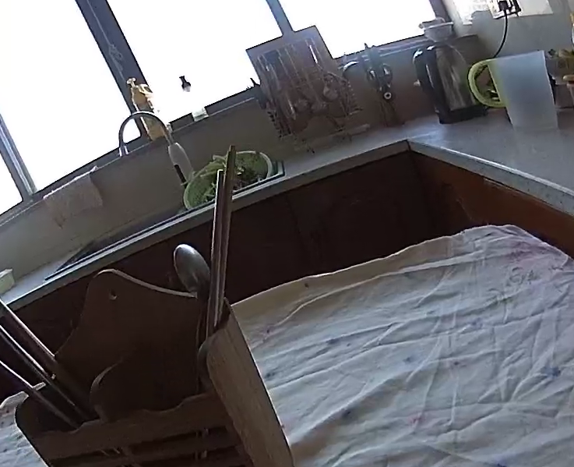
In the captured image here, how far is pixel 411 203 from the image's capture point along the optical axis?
4.236ft

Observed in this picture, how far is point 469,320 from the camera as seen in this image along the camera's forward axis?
428 mm

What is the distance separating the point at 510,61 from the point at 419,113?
29.57 inches

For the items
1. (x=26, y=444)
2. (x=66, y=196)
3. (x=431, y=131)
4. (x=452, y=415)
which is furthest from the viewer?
(x=66, y=196)

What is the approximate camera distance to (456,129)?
1.153 metres

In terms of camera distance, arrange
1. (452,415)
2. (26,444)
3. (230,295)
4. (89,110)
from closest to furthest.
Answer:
1. (452,415)
2. (26,444)
3. (230,295)
4. (89,110)

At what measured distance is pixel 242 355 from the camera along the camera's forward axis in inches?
11.24

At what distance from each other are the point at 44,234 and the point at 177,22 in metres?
1.053

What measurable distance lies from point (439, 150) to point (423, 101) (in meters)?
0.699

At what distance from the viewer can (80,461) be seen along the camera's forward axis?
262mm

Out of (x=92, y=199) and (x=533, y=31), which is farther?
(x=92, y=199)

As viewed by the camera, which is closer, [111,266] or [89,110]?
[111,266]

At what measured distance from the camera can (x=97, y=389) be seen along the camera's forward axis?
0.815 feet

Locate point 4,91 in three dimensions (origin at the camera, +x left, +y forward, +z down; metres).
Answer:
(1.248, 1.898, -0.745)

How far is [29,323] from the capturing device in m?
1.352

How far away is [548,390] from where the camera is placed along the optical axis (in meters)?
0.302

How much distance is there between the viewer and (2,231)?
1.850 meters

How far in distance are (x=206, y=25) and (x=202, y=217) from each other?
1.027 meters

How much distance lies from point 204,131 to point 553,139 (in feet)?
4.202

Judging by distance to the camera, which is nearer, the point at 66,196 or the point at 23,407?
the point at 23,407

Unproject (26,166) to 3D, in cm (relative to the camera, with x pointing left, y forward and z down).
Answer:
(116.9, 199.0, -37.3)

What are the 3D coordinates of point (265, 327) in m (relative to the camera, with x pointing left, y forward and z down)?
(0.024, 0.550, 0.108)

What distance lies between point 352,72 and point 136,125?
81.9 cm
